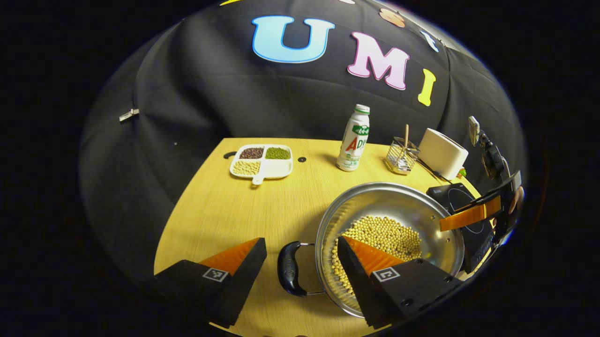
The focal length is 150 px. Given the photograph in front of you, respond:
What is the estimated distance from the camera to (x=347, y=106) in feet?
1.885

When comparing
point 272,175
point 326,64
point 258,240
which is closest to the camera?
point 258,240

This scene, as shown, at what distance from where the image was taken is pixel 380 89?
53.0cm

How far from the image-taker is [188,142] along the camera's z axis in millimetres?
481

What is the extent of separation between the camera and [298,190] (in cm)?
32.4

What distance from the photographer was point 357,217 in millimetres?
248

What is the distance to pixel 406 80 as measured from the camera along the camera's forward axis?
0.478m

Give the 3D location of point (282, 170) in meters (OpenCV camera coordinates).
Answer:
(-0.041, -0.004, 0.355)

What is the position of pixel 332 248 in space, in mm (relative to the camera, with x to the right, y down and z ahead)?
(51, 134, 199)

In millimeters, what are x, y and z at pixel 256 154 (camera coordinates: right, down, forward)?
(-120, -53, 399)

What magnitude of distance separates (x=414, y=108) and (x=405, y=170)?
1.820 feet

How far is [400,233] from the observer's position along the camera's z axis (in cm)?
22.0

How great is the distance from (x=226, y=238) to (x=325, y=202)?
20.5cm

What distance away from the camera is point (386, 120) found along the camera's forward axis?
2.114 feet

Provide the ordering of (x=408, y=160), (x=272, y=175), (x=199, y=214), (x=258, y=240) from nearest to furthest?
(x=258, y=240) → (x=199, y=214) → (x=272, y=175) → (x=408, y=160)

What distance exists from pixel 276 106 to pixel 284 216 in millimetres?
459

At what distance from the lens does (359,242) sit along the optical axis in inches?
4.98

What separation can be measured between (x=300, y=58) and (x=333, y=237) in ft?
2.040

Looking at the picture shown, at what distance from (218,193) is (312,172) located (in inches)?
9.29

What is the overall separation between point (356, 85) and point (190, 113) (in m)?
0.694

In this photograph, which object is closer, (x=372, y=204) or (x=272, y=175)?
(x=372, y=204)

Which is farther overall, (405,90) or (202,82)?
(405,90)

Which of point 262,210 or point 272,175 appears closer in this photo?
point 262,210
